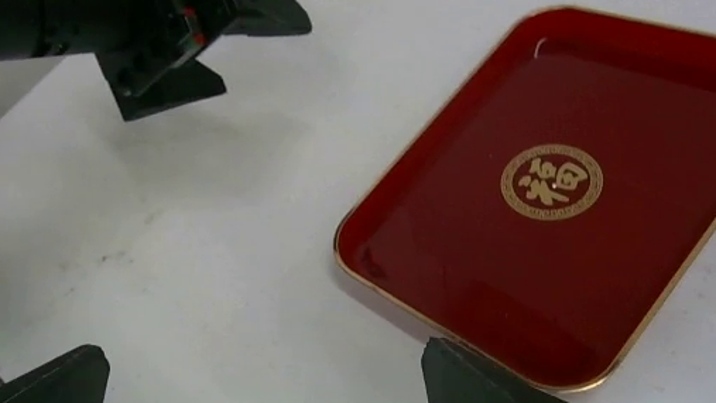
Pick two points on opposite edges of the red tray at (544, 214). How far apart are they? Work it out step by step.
Physical size ≈ 17.1 cm
Opposite edges: (453, 96), (688, 263)
Size in the image = √((688 - 453)² + (263 - 96)²) = 288 px
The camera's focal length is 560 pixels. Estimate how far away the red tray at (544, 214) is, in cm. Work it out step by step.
Depth = focal length · physical size / size in the image = 560 · 17.1 / 288 = 33.2 cm
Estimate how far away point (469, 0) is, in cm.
42.7
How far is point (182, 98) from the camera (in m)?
0.39
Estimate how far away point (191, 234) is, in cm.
40.9
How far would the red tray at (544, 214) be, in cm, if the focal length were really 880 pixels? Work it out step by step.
Depth = focal length · physical size / size in the image = 880 · 17.1 / 288 = 52.3 cm
